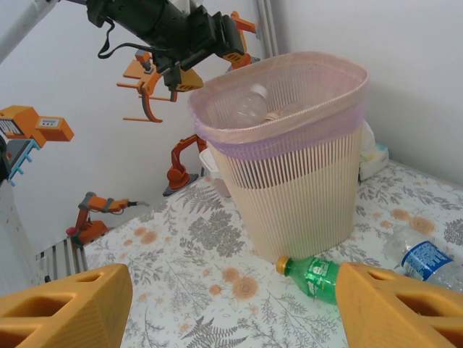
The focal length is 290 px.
Ignoring sideways offset, the orange cap @ (281, 265) is ahead of the fingertips along the gripper's pointing direction by 29.0 cm.
Ignoring sideways offset, the bin @ (304, 181) is ahead of the fingertips along the gripper's pointing direction by 28.5 cm.
Measured against the claw, the bin @ (304, 181) lies right.
For alignment with the orange cap @ (281, 265), the direction of travel is right.
